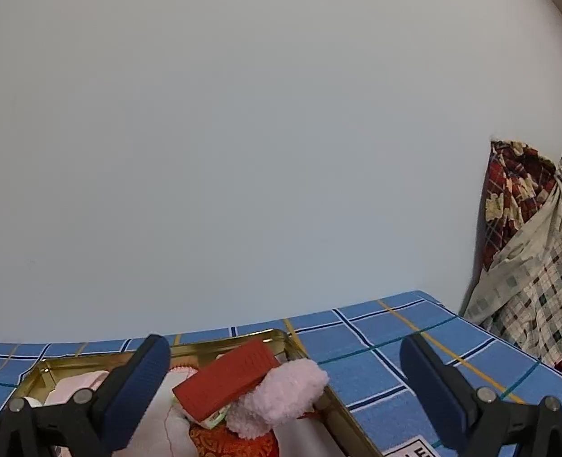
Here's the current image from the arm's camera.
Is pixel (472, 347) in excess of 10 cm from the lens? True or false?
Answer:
True.
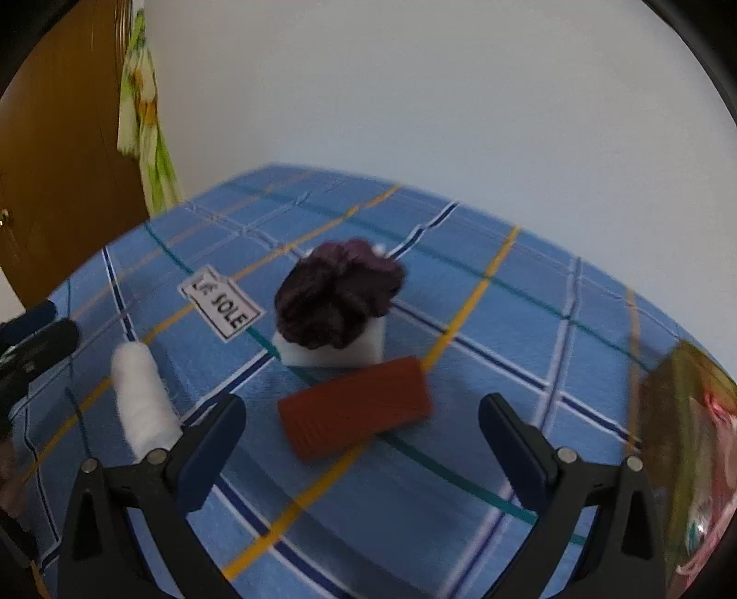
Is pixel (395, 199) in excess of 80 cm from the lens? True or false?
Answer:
False.
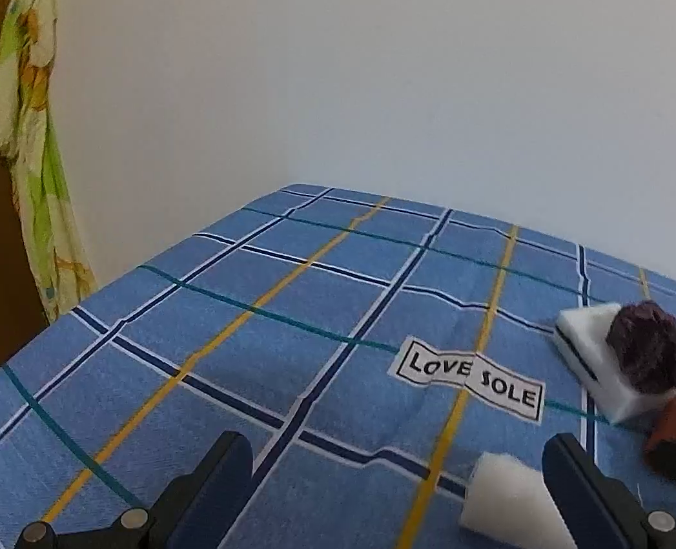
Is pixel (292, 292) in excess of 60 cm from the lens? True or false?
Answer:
False.
